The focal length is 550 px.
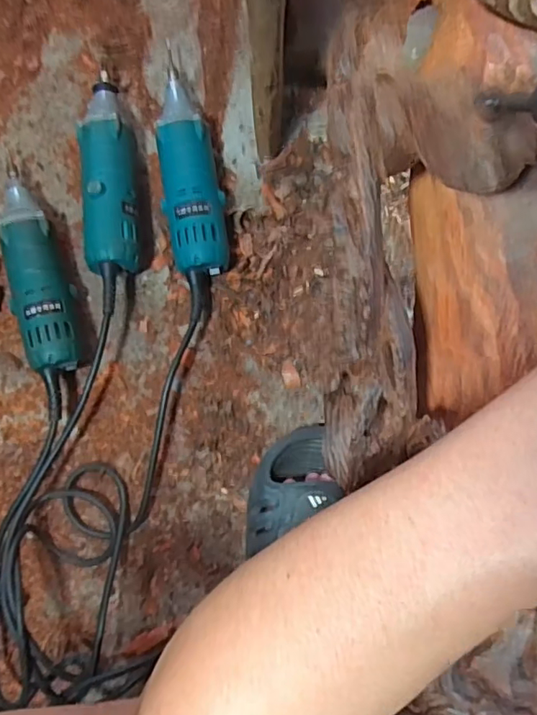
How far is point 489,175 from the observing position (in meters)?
0.206

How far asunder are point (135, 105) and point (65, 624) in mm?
528

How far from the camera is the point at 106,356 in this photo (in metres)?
0.545

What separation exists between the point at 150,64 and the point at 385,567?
1.926 feet

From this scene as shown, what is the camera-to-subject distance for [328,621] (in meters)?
0.169

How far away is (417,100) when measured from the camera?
0.673 ft

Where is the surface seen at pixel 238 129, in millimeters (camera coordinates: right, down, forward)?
(-31, -237, 568)

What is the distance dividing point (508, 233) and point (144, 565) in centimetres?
44.3

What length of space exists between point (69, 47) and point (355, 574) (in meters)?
0.635

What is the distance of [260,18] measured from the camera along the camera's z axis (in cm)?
35.5

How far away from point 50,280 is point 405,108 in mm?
403

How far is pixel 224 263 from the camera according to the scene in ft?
1.716

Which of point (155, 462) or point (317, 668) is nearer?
point (317, 668)

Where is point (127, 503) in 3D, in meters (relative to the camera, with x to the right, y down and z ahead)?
(-0.136, 0.141, 0.525)

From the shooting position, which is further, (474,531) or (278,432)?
(278,432)

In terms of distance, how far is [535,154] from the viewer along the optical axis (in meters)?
0.198

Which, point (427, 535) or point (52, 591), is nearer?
point (427, 535)

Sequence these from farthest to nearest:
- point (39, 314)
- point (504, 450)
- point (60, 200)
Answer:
point (60, 200), point (39, 314), point (504, 450)

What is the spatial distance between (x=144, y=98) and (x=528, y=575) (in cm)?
58.4

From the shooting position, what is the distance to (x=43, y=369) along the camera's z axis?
501 millimetres

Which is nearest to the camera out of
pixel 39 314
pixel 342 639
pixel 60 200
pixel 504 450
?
pixel 504 450

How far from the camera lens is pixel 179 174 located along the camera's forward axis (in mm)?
509

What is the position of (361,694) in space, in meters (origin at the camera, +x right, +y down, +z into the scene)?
(0.029, 0.107, 0.173)
